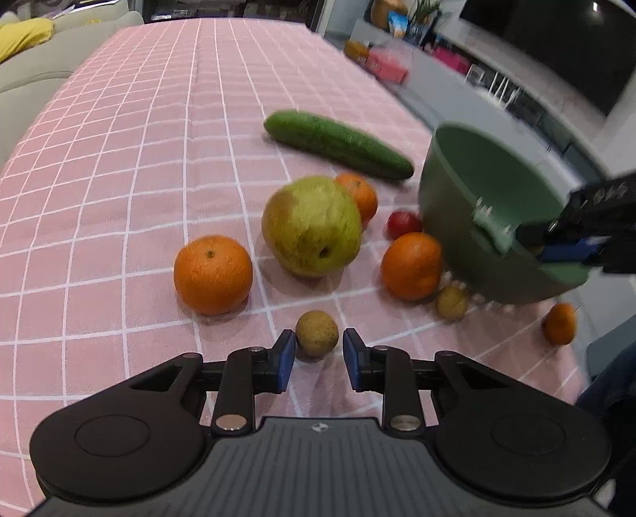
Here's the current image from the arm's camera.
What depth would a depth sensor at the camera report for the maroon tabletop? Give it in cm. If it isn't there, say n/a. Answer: n/a
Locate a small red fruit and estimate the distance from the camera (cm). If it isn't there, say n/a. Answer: 404,224, 24.6 centimeters
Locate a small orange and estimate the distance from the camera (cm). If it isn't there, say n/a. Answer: 559,323, 22.6 centimeters
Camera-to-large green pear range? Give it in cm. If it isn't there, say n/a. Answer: about 17.1 centimeters
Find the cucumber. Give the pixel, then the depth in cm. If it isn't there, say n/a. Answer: 338,143, 28.1 centimeters
